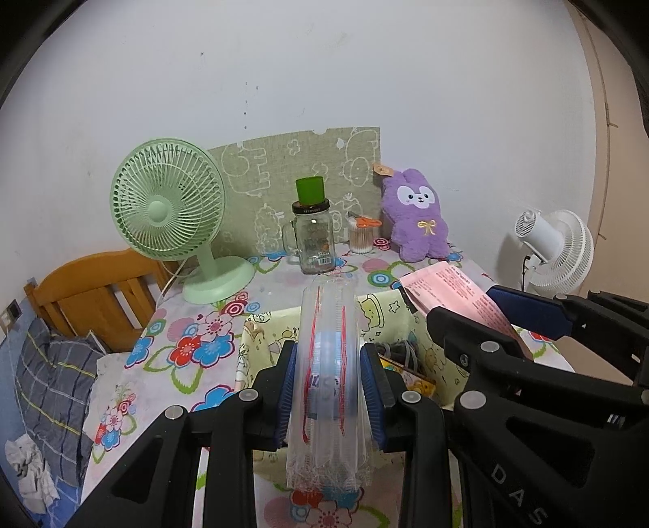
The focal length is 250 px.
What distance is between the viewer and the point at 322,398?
0.09 meters

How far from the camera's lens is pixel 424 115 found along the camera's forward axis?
1.549 ft

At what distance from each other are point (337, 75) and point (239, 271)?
0.49 m

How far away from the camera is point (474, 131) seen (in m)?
0.49

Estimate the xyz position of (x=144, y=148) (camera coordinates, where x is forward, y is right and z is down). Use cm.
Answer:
(25.7, -27.3, -20.3)

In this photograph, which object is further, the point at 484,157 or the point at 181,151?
the point at 484,157

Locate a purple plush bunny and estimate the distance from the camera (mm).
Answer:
(418, 215), 483 mm

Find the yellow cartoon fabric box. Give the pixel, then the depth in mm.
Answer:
[390,313], 271 mm

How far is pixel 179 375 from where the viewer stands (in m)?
0.30

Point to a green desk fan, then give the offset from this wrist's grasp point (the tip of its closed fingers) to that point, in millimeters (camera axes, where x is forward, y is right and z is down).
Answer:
[175,219], offset (193, -233, -133)

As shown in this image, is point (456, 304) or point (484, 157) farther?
point (484, 157)

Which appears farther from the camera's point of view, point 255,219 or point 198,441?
point 255,219

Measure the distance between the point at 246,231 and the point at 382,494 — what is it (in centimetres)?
58.3

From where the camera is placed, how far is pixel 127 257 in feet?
1.71

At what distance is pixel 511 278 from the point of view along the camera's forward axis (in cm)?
77.8

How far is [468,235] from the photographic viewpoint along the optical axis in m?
0.66

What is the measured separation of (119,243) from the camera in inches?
20.38

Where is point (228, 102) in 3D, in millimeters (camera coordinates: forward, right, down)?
(411, -217, -400)

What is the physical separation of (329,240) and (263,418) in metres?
0.43

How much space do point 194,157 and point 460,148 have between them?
2.027 ft
